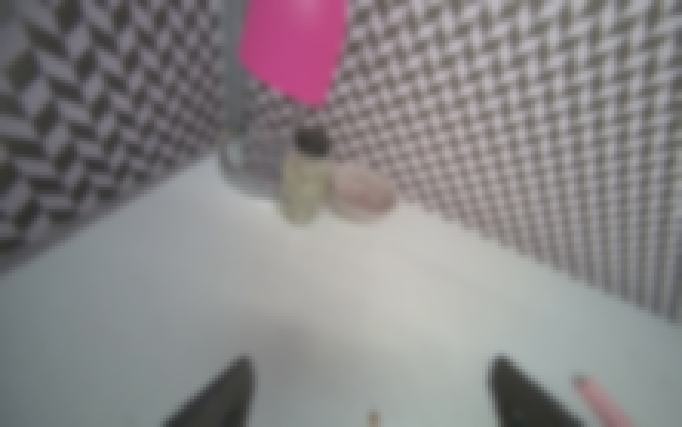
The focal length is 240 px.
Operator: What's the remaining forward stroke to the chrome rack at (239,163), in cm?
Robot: About 31.6 centimeters.
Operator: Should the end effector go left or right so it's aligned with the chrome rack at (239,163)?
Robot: Should be left.
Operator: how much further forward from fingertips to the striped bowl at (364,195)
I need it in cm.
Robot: 33.7 centimeters along the approach axis.
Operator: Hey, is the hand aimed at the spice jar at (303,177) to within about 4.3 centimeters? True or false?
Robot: false
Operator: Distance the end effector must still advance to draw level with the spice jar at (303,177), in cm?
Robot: The spice jar at (303,177) is 23.0 centimeters ahead.
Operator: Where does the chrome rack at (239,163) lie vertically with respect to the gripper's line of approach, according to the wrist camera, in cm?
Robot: Approximately 1.4 centimeters up.
